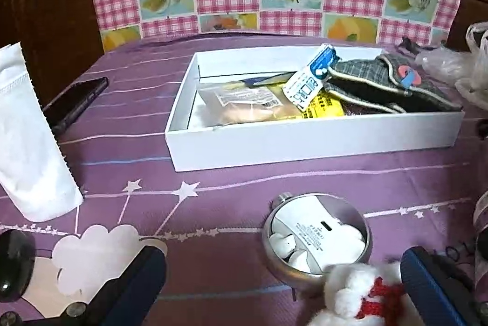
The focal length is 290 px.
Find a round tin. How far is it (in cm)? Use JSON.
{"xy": [316, 242], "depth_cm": 15.2}
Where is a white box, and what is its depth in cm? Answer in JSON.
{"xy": [313, 142], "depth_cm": 22.4}
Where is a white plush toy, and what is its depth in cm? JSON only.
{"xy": [365, 319], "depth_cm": 10.2}
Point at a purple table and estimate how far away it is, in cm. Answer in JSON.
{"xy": [230, 188], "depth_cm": 21.0}
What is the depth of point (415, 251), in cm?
10.0
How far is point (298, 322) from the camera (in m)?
0.13
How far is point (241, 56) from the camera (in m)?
0.36
